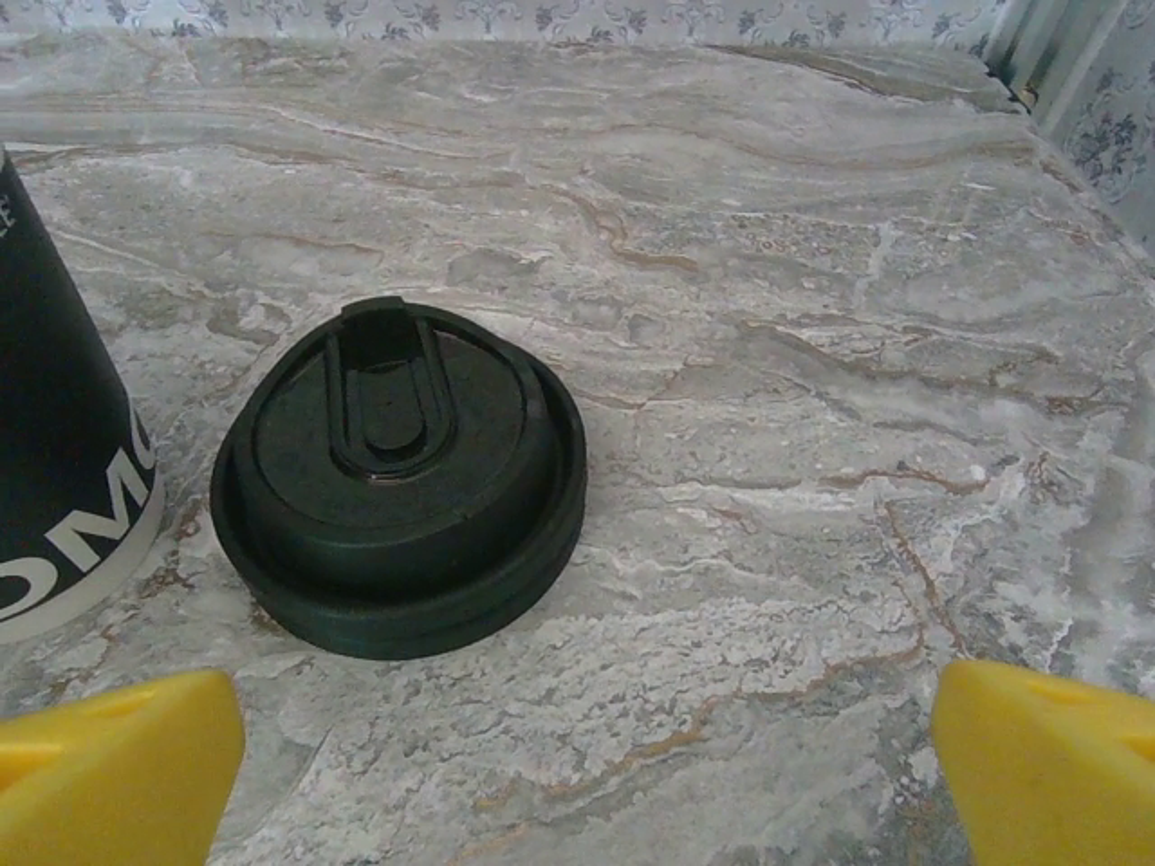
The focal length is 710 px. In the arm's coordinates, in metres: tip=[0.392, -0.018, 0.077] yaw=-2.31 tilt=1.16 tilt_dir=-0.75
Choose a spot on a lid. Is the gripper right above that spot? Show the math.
Lid: pixel (397, 479)
Spot straight below the gripper: (577, 815)
Offset right in the picture ~ -0.039 m
Offset up in the picture ~ 0.058 m
Picture right, in the arm's axes = (cos(yaw), sin(yaw)) = (cos(-2.31), sin(-2.31)) = (-0.674, -0.739)
Picture up, in the arm's axes = (-sin(yaw), cos(yaw)) = (0.739, -0.674)
Move = offset right * picture right + offset up * picture up = -0.039 * (-0.674, -0.739) + 0.058 * (0.739, -0.674) = (0.069, -0.010) m
Target = tip + move = (0.392, -0.018) + (0.069, -0.010) = (0.461, -0.028) m
Distance to move = sqrt(0.069**2 + (-0.010)**2) = 0.070 m
Lined up (within 0.02 m)? 0.070 >= 0.02, so no
